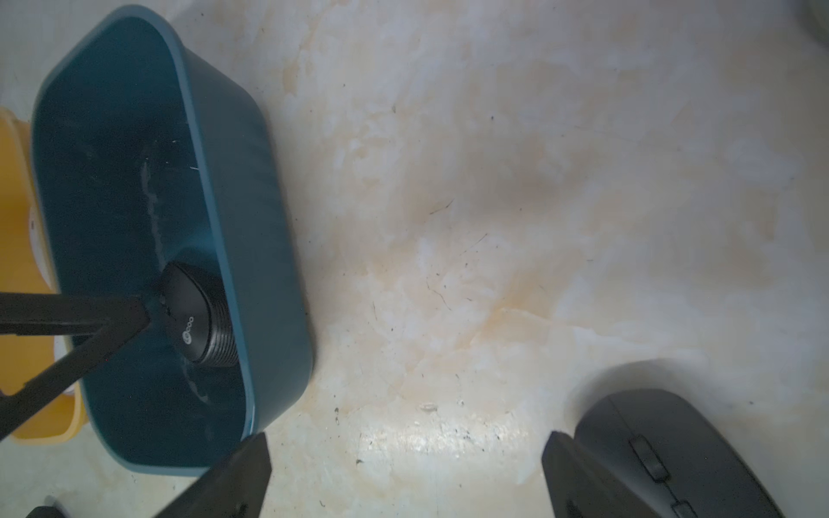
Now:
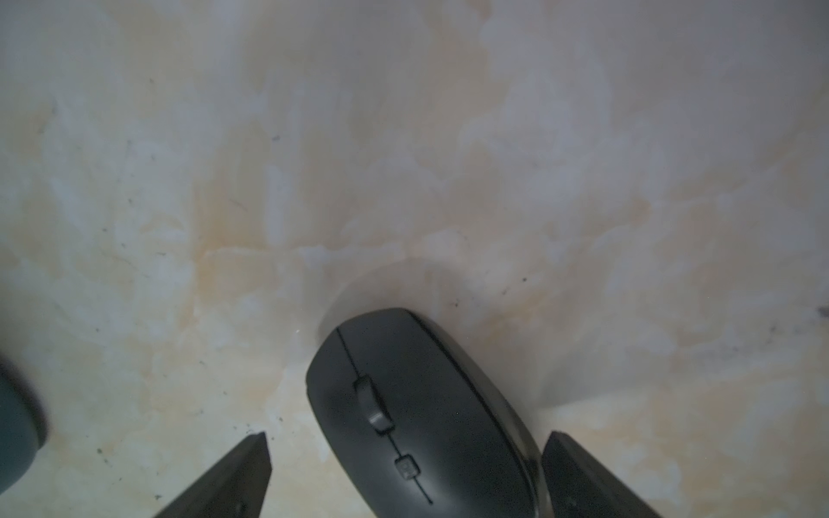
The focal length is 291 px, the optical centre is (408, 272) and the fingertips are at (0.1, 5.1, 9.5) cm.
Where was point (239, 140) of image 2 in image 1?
[563, 254]
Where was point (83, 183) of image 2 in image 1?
[441, 246]
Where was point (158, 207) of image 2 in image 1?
[483, 273]
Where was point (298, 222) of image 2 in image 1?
[583, 310]
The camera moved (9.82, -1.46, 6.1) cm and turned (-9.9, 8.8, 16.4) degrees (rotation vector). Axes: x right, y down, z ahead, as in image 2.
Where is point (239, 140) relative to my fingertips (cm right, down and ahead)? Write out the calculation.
Match in image 1: (563, 254)
Lens distortion: small
Corrected for the turn = (563, 254) rotated by (9.9, -8.8, -16.4) degrees = (497, 170)
Parallax in x = 497 − 239 = 258 px
Pixels from centre = 497 − 408 = 89 px
Depth = (focal length × move right − pixels from centre × move ahead) / parallax = (291 × 9.82 − 89 × 6.1) / 258 = (2857.62 − 542.9) / 258 = 2314.72 / 258 = 9.0 cm
Right of the camera ≈ -5.2 cm
Down from the camera ≈ -3.8 cm
Offset = (right, down, depth) − fingertips = (-5.2, -3.8, 9.0) − (0.1, 5.1, 9.5) = (-5.3, -8.9, -0.5) cm
Is that point where the fingertips would close? no
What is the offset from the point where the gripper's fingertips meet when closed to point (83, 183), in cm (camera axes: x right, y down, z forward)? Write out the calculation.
Match in image 1: (441, 246)
Lens distortion: small
Corrected for the turn = (441, 246) rotated by (9.9, -8.8, -16.4) degrees = (381, 193)
Parallax in x = 381 − 83 = 298 px
Pixels from centre = 381 − 408 = -27 px
Depth = (focal length × move right − pixels from centre × move ahead) / parallax = (291 × 9.82 − (-27) × 6.1) / 298 = (2857.62 − (-164.7)) / 298 = 3022.32 / 298 = 10.1 cm
Right of the camera ≈ -11.3 cm
Down from the camera ≈ -2.9 cm
Offset = (right, down, depth) − fingertips = (-11.3, -2.9, 10.1) − (0.1, 5.1, 9.5) = (-11.4, -8.0, 0.6) cm
Is that point where the fingertips would close? no
